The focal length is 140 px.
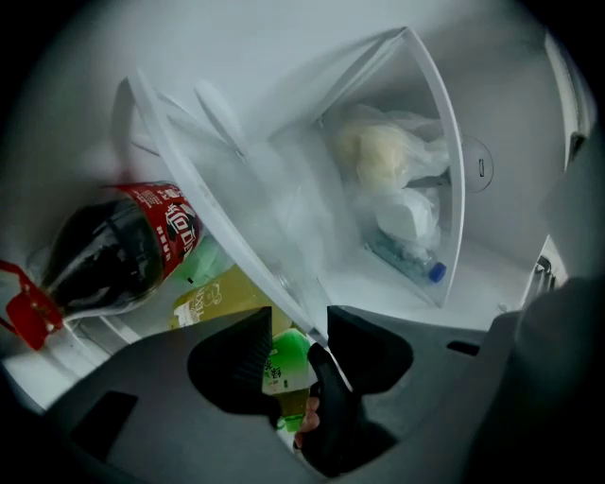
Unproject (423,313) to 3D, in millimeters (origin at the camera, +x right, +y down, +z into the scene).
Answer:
(248, 149, 220)

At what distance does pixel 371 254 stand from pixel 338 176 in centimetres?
25.4

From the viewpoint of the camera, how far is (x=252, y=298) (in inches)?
5.15

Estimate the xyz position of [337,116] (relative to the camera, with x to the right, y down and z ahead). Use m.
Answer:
(0.075, -0.263, 0.242)

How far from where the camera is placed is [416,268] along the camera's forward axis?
0.879 feet

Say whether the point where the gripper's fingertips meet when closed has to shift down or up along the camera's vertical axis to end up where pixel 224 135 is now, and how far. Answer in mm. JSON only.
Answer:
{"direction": "up", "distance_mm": 191}

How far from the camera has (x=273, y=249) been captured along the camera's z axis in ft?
1.26

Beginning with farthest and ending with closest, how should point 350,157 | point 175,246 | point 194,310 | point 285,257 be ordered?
point 285,257 → point 350,157 → point 194,310 → point 175,246

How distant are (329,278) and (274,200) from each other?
0.28m

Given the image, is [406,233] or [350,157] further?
[350,157]

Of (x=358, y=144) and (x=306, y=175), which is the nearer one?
(x=358, y=144)

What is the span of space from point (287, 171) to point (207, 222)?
32.1 cm

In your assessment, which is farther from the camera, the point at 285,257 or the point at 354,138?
the point at 285,257

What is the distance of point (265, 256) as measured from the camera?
383 mm

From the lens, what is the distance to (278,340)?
0.23m

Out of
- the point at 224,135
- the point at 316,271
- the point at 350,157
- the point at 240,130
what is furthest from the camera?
the point at 316,271

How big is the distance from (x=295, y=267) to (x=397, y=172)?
345 millimetres

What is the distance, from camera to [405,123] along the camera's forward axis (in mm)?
184

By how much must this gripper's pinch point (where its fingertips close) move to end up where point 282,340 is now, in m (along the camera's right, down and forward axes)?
(-0.044, 0.126, 0.113)

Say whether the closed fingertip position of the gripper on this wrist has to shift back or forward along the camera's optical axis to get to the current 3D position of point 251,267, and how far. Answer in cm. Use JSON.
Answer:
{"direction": "back", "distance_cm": 5.3}

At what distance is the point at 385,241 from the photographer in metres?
0.33

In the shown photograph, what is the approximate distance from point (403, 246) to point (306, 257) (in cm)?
25.8

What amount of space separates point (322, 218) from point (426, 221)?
0.826 ft

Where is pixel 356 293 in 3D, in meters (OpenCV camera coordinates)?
(0.141, 0.137, 0.343)

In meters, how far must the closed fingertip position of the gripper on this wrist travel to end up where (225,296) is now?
0.09

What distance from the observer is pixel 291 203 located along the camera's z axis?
0.36 meters

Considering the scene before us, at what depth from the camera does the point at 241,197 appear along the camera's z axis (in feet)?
1.04
